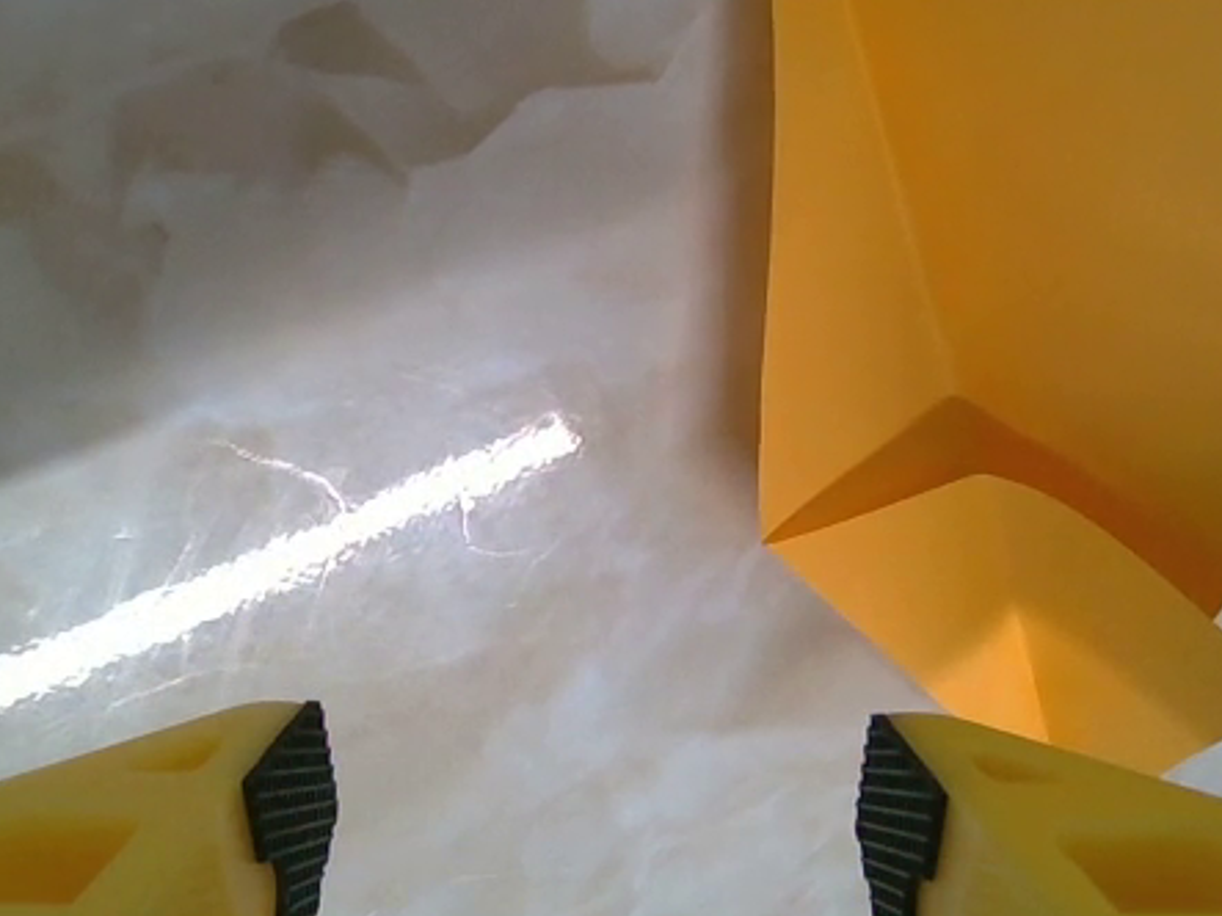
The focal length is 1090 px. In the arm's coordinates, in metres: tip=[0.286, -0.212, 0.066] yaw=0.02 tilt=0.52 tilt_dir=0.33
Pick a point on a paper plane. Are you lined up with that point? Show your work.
Paper plane: at (1102, 164)
Spot straight below the gripper: (399, 526)
Error right in the picture ≈ 0.082 m
Error up in the picture ≈ 0.045 m
Picture right, in the arm's axes = (cos(yaw), sin(yaw)) = (cos(0.02), sin(0.02)) = (1.000, 0.020)
Picture up, in the arm's axes = (-sin(yaw), cos(yaw)) = (-0.020, 1.000)
Move = error right · picture right + error up · picture up = 0.082 · (1.000, 0.020) + 0.045 · (-0.020, 1.000) = (0.081, 0.047) m
Goal = tip + move = (0.286, -0.212) + (0.081, 0.047) = (0.367, -0.165) m
Distance to move = √(0.081² + 0.047²) = 0.094 m
Lined up (within 0.02 m)? 0.094 ≥ 0.02, so no
